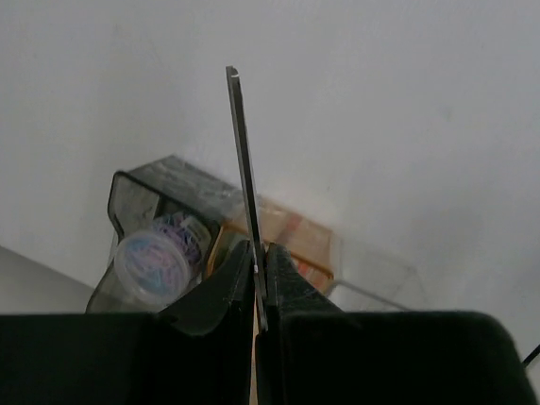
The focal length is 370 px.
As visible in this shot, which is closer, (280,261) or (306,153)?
(280,261)

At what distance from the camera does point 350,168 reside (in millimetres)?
271

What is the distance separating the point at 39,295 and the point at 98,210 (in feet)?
0.440

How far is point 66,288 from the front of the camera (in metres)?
0.387

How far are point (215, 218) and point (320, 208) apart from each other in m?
0.090

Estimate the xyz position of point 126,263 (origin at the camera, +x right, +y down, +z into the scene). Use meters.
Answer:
(-0.108, 0.046, 0.279)

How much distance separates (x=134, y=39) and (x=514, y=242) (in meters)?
0.314

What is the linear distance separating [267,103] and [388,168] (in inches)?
3.88

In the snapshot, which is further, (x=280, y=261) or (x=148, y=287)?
(x=148, y=287)

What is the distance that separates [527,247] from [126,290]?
304 millimetres

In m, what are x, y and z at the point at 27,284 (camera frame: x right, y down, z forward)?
(-0.254, 0.086, 0.387)

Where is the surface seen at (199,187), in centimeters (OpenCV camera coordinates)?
(-5.0, -1.1, 26.5)

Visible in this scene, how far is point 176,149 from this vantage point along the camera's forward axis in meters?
0.296

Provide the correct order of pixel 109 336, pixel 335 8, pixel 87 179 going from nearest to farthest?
pixel 109 336
pixel 335 8
pixel 87 179

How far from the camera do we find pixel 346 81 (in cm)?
24.9

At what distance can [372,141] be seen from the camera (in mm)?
260

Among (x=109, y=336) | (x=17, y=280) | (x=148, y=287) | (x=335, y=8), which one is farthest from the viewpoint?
(x=17, y=280)

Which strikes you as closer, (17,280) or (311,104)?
(311,104)

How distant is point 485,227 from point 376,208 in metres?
0.080

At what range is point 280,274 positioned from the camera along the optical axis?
10.5 cm

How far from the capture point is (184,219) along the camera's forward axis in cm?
29.8

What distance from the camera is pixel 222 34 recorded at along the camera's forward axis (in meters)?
0.256

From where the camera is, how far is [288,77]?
0.842ft
